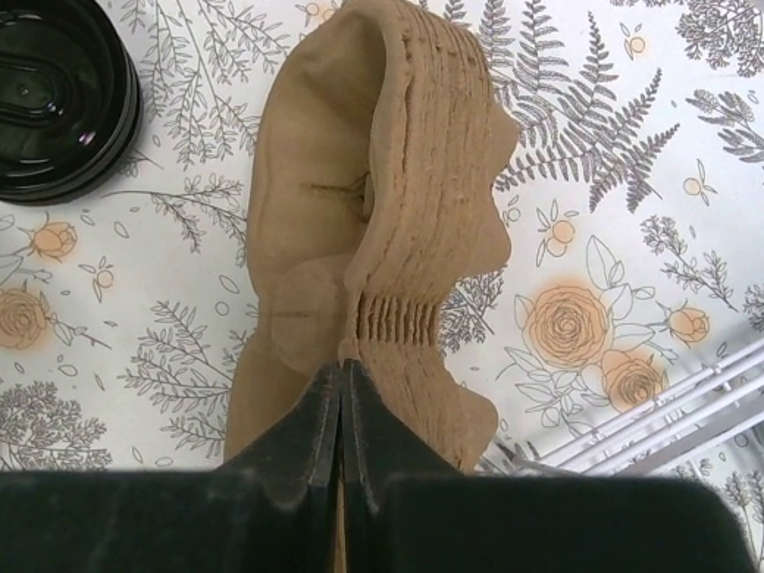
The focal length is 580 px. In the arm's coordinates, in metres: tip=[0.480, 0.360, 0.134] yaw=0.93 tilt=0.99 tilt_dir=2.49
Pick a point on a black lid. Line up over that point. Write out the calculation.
Black lid: at (9, 80)
Spot straight below the gripper: (339, 372)
Error right in the picture ≈ -0.137 m
Error up in the picture ≈ 0.121 m
Picture right, in the arm's axes = (cos(yaw), sin(yaw)) = (cos(0.93), sin(0.93)) = (0.598, 0.802)
Picture up, in the arm's axes = (-sin(yaw), cos(yaw)) = (-0.802, 0.598)
Move = error right × picture right + error up × picture up = -0.137 × (0.598, 0.802) + 0.121 × (-0.802, 0.598) = (-0.179, -0.038) m
Target = tip + move = (0.480, 0.360) + (-0.179, -0.038) = (0.301, 0.322) m
Distance to move = √((-0.179)² + (-0.038)²) = 0.183 m
Lined up to begin with (within 0.02 m)? 0.183 ≥ 0.02, so no
